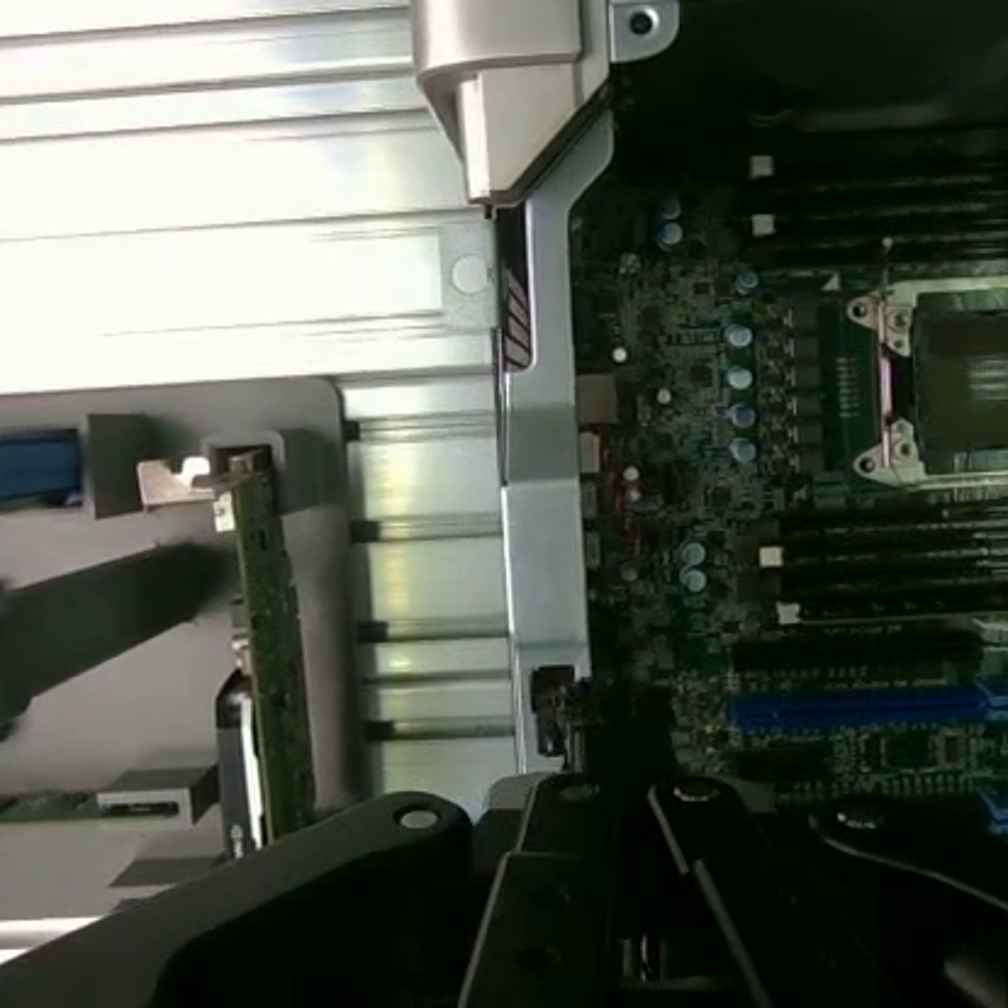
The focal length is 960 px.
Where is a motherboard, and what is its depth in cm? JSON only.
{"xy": [962, 473], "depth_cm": 34.6}
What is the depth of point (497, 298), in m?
0.22
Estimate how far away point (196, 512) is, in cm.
37.4
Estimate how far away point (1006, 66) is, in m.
0.29
